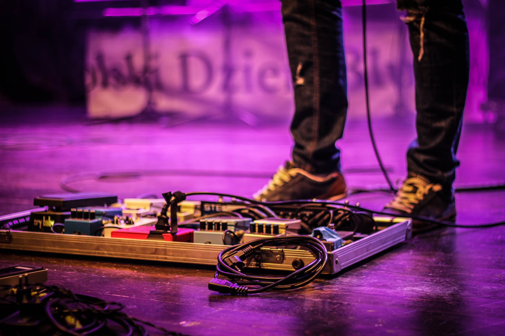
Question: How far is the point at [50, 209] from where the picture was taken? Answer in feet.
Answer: 5.6

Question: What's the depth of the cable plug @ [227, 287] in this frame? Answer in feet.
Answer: 4.5

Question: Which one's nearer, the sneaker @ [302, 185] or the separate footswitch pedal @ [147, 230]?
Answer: separate footswitch pedal

